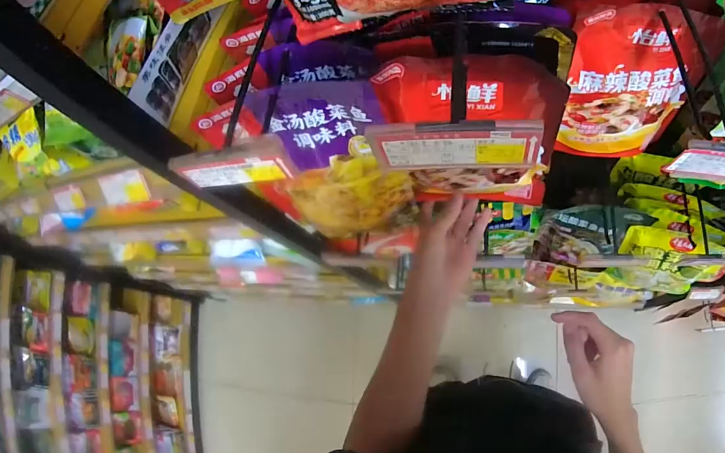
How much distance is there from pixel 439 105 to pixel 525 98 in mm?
77

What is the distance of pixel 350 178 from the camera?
1.446 ft

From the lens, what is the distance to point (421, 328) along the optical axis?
44.5cm

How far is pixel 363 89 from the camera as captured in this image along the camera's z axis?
15.24 inches

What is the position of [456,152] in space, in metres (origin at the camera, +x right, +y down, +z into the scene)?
(0.055, -0.045, 0.236)

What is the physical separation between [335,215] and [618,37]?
37.6 centimetres

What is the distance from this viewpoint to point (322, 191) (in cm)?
46.0

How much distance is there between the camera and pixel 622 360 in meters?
0.333

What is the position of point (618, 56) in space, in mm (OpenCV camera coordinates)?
(244, -181, 317)

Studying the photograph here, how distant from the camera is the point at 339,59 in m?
0.367

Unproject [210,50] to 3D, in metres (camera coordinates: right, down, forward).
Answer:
(-0.184, -0.198, 0.407)

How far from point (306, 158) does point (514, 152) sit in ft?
0.789

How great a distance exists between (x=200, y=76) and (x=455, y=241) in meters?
0.380

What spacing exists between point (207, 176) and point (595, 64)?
1.242 ft

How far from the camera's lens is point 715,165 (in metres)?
0.180

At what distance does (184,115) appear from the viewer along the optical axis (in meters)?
0.386

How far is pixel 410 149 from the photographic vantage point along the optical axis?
0.240 m
